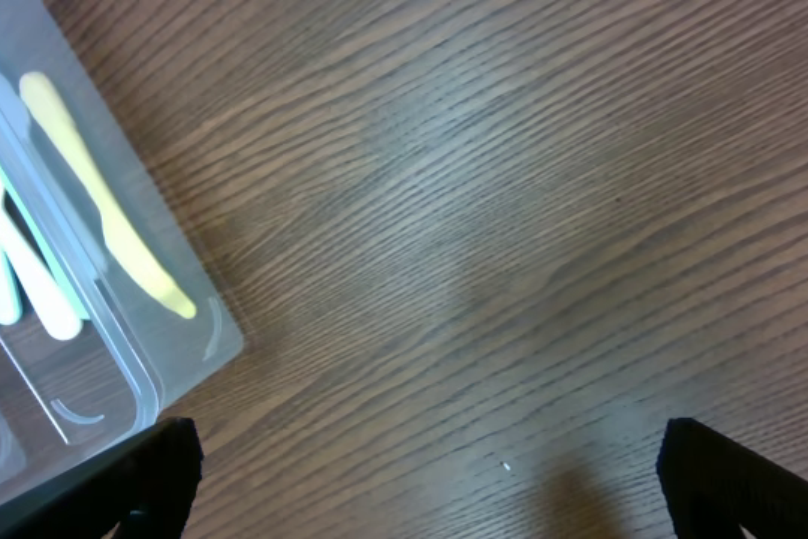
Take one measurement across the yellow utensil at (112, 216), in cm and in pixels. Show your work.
Actual span ≈ 17.1 cm
Edges: (23, 77), (173, 311)
Span in the image = sqrt((173 - 23)^2 + (311 - 77)^2) = 278 px
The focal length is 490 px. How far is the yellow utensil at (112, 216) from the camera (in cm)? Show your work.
Distance from the camera = focal length * actual span / span in the image = 490 * 17.1 / 278 = 30.1 cm
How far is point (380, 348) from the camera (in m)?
0.28
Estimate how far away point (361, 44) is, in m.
0.26
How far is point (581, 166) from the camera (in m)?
0.25
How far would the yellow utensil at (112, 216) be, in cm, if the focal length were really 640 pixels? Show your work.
Distance from the camera = focal length * actual span / span in the image = 640 * 17.1 / 278 = 39.4 cm
